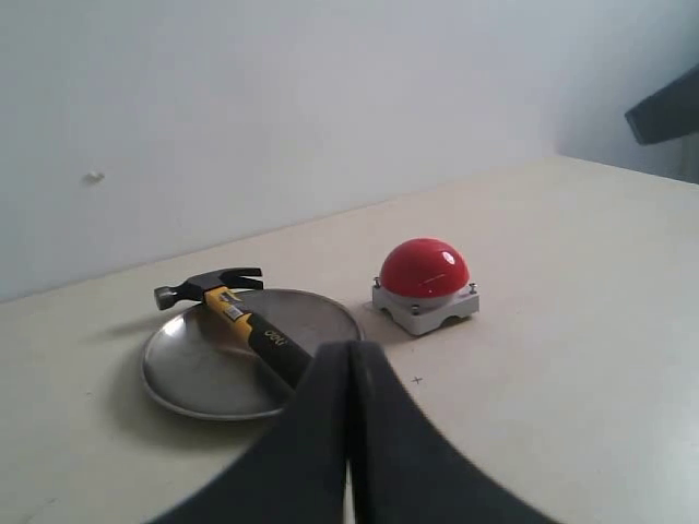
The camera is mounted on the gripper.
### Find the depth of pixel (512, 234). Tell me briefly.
About 75.0 centimetres.

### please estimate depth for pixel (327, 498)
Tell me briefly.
Roughly 6.3 centimetres from the viewpoint.

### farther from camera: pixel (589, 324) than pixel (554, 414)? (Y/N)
Y

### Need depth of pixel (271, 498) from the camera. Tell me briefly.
6.2 centimetres or so.

